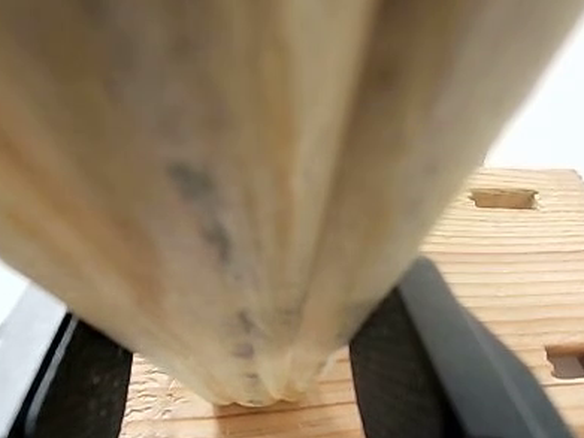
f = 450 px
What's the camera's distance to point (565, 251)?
7.2 in
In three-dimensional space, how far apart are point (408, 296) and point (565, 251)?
5.6 in
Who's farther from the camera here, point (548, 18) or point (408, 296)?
point (408, 296)
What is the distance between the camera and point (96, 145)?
1.7 in
